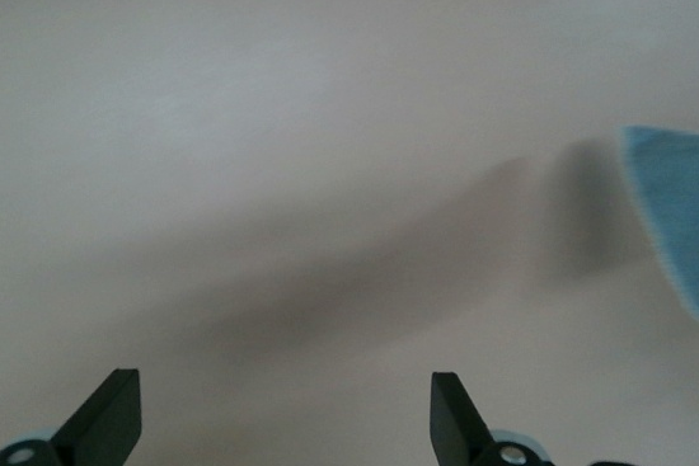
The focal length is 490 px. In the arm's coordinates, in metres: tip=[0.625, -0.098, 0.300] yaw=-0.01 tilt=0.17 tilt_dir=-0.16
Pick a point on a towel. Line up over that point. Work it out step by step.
Towel: pixel (672, 165)
Going straight down, the gripper lands at: (253, 225)
Gap right in the picture ≈ 0.359 m
Gap up in the picture ≈ 0.053 m
Picture right, in the arm's axes = (cos(yaw), sin(yaw)) = (cos(-0.01), sin(-0.01)) = (1.000, -0.010)
Picture up, in the arm's axes = (-sin(yaw), cos(yaw)) = (0.010, 1.000)
Move = gap right × picture right + gap up × picture up = 0.359 × (1.000, -0.010) + 0.053 × (0.010, 1.000) = (0.360, 0.049) m
Target = tip + move = (0.625, -0.098) + (0.360, 0.049) = (0.985, -0.049) m
Length of the move = √(0.360² + 0.049²) = 0.363 m
Already lined up (within 0.02 m)? 0.363 ≥ 0.02, so no
